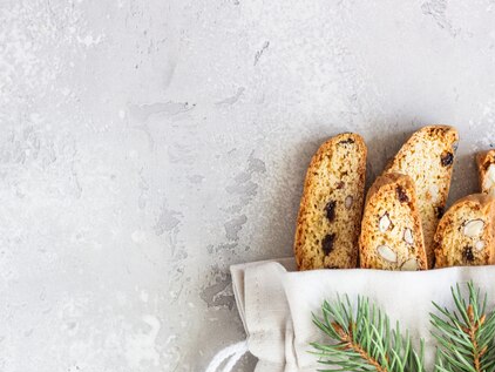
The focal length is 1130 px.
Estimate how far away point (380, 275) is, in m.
0.536
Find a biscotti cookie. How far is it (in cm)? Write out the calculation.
Location: (428, 174)
Edge pixels: (428, 126), (428, 265)
Size in the image = 265 - 126 = 139 px
Actual size ~ 7.0 cm
Distance from the camera = focal length * actual size / size in the image = 1130 * 7.0 / 139 = 56.9 cm
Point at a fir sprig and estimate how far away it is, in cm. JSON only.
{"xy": [473, 357], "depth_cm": 50.7}
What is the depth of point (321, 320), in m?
0.538
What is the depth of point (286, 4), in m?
0.573
